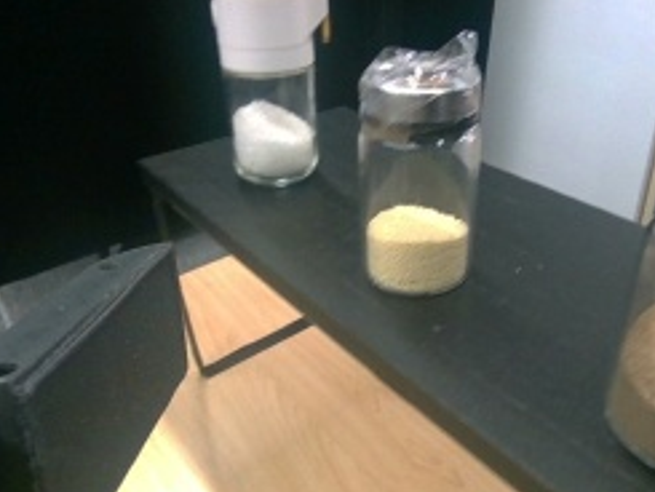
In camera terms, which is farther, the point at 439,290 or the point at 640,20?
the point at 640,20

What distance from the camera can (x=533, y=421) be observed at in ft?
0.707

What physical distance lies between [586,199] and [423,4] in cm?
75.8

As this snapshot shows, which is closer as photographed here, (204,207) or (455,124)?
(455,124)

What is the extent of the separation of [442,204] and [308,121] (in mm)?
165

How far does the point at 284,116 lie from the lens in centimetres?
38.8

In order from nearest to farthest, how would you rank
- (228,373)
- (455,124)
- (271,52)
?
(455,124) < (271,52) < (228,373)

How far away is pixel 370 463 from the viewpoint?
0.477 metres

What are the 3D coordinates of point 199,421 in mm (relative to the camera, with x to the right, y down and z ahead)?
(-112, 156, 538)

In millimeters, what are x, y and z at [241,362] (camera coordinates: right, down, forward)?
(-84, 117, 602)

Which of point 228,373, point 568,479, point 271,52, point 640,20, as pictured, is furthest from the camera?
point 640,20

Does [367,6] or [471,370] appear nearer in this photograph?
[471,370]

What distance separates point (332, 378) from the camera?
1.870 feet

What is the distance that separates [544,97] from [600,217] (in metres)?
1.513

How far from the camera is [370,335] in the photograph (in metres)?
0.266

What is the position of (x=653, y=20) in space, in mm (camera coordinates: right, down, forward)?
(816, -567, 1357)

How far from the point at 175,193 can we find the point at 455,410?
0.863ft

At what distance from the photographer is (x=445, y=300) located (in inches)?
11.17

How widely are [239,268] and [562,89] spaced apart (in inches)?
50.98

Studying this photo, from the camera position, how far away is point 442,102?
245 mm

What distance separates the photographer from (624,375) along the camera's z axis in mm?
196

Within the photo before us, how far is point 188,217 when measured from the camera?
1.314ft

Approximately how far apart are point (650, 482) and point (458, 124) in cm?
15.7
